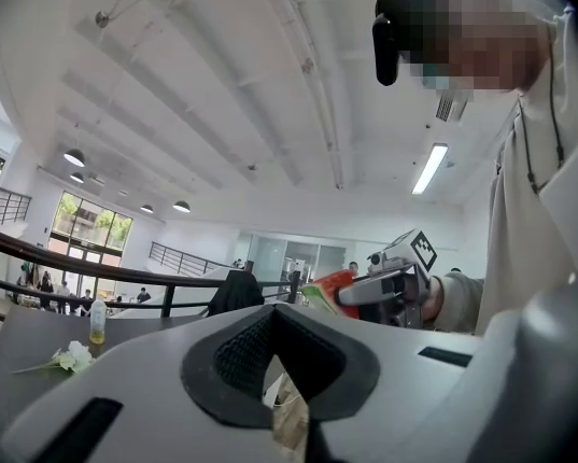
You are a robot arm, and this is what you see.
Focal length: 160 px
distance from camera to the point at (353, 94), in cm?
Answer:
172.6 cm.
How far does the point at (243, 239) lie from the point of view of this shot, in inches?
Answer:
211.3 in.
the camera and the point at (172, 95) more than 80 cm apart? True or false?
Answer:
True.
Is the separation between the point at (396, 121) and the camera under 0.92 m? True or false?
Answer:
False.
